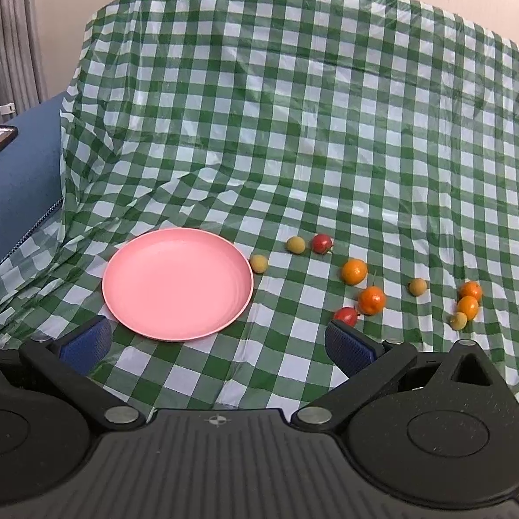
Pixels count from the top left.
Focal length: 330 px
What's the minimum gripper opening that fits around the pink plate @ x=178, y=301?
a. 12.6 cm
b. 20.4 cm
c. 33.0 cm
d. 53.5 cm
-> b. 20.4 cm
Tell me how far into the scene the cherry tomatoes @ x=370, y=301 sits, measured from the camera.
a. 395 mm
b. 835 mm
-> a. 395 mm
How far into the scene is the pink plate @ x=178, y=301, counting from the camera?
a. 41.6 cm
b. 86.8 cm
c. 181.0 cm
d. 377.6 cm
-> a. 41.6 cm
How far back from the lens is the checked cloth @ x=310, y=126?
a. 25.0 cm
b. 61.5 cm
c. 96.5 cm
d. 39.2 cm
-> b. 61.5 cm
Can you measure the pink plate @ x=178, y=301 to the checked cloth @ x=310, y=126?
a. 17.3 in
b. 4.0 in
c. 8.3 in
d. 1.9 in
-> a. 17.3 in
